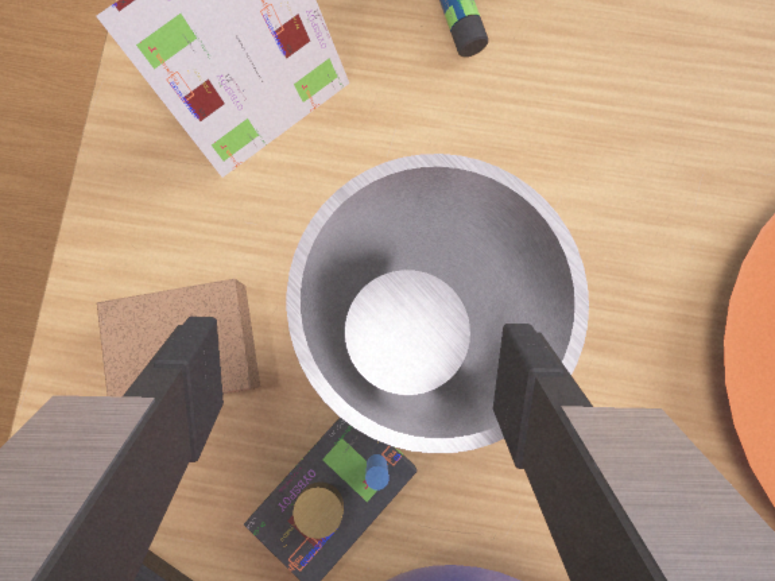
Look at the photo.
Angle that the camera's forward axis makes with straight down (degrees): 8
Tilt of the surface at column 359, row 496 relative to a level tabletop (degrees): 0
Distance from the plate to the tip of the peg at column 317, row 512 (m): 0.012
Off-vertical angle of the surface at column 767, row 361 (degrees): 66
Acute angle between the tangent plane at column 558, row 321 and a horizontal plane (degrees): 89
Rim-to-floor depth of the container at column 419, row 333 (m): 0.134
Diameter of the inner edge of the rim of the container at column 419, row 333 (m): 0.075
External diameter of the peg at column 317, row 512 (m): 0.022
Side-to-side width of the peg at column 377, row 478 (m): 0.010
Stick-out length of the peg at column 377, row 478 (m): 0.032
